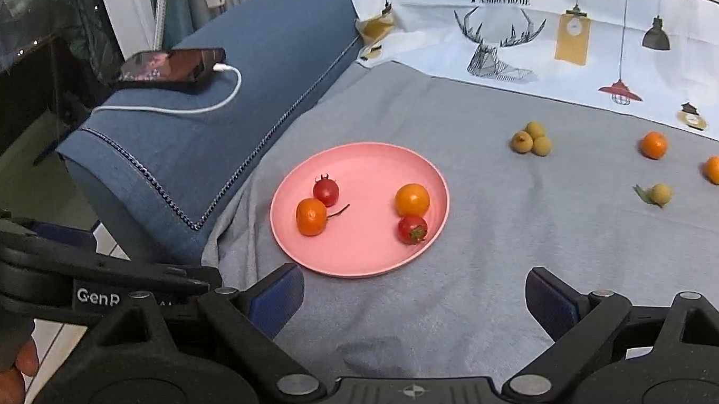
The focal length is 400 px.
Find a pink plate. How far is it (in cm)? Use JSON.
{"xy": [361, 262], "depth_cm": 39.3}
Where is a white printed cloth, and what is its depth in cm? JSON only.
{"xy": [604, 36], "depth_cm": 65.5}
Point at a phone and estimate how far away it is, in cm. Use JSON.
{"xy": [171, 66], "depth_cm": 39.7}
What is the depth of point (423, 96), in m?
0.62
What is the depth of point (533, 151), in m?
0.52
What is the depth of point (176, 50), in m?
0.42
